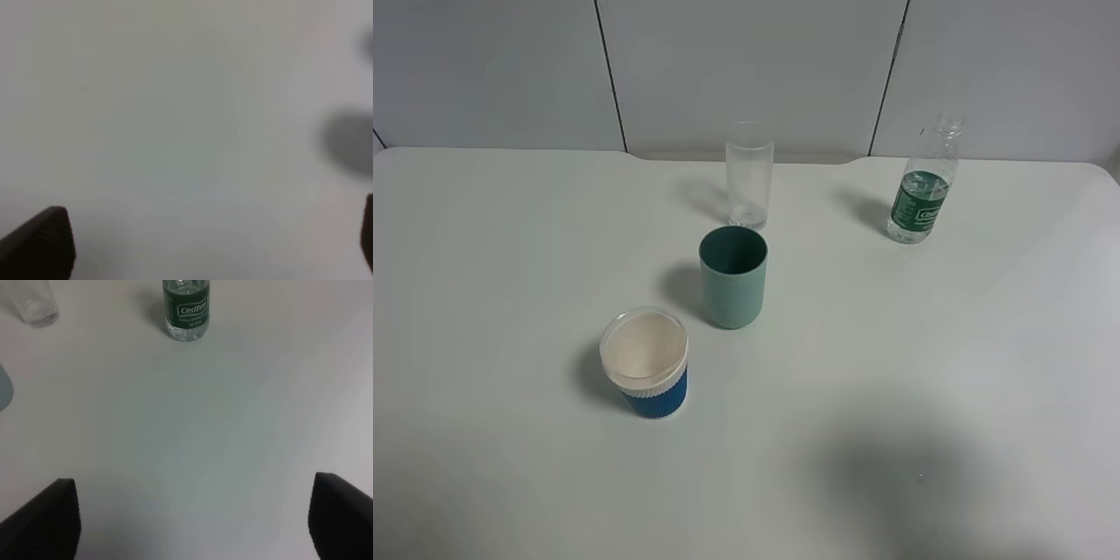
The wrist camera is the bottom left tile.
The forward distance from the fingertips along the gripper's pointing direction to the bottle seen at (x=186, y=310) is 366 millimetres.
In the plane at right angles to the fingers, the tool must move to align with the bottle seen at (x=186, y=310) by 2 millimetres left and 34 millimetres up.
